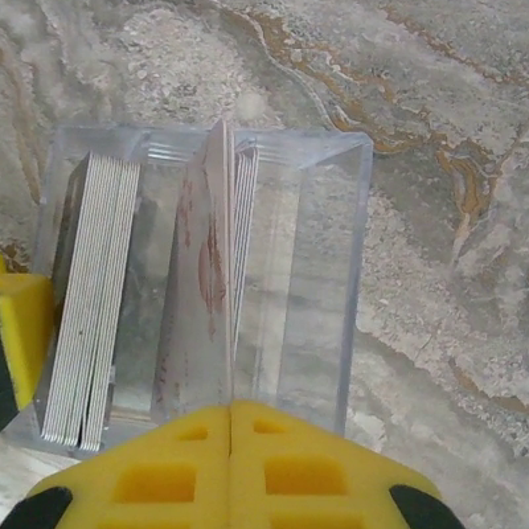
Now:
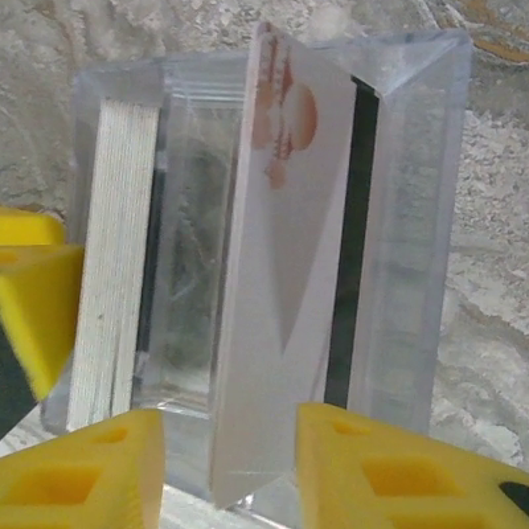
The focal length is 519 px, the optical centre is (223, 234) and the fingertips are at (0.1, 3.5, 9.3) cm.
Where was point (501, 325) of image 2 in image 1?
[372, 340]
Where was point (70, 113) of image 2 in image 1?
[14, 152]
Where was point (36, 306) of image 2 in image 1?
[25, 324]
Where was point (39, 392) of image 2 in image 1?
[21, 401]
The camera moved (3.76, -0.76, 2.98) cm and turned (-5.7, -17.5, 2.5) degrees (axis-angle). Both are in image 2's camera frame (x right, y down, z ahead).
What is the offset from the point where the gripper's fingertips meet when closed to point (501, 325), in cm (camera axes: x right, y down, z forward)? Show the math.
Same point in image 1: (372, 340)
Lens distortion: small
Without the rotation = (372, 340) rotated by (5.7, 17.5, -2.5) degrees = (567, 287)
Parallax in x = 567 - 501 = 66 px
Pixels from centre = 567 - 223 = 344 px
Depth = (focal length * move right - pixels from centre * move ahead) / parallax = (519 * 3.76 - 344 * 2.98) / 66 = (1951.44 - 1025.12) / 66 = 926.32 / 66 = 14.0 cm
Right of the camera = (x - centre x) * depth / focal length = (501 - 223) * 14.0 / 519 = 7.5 cm
Down from the camera = (y - centre y) * depth / focal length = (325 - 234) * 14.0 / 519 = 2.5 cm
Offset = (right, down, depth) - fingertips = (7.5, 2.5, 14.0) - (0.1, 3.5, 9.3) = (7.4, -1.0, 4.7) cm
Between the fingers? no
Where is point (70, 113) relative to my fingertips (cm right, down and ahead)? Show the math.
Same point in image 1: (14, 152)
Lens distortion: small
Without the rotation = (14, 152) rotated by (5.7, 17.5, -2.5) degrees = (176, 111)
Parallax in x = 176 - 70 = 106 px
Pixels from centre = 176 - 223 = -47 px
Depth = (focal length * move right - pixels from centre * move ahead) / parallax = (519 * 3.76 - (-47) * 2.98) / 106 = (1951.44 - (-140.06)) / 106 = 2091.5 / 106 = 19.7 cm
Right of the camera = (x - centre x) * depth / focal length = (70 - 223) * 19.7 / 519 = -5.8 cm
Down from the camera = (y - centre y) * depth / focal length = (113 - 234) * 19.7 / 519 = -4.6 cm
Offset = (right, down, depth) - fingertips = (-5.8, -4.6, 19.7) - (0.1, 3.5, 9.3) = (-5.9, -8.1, 10.4) cm
Between the fingers? no
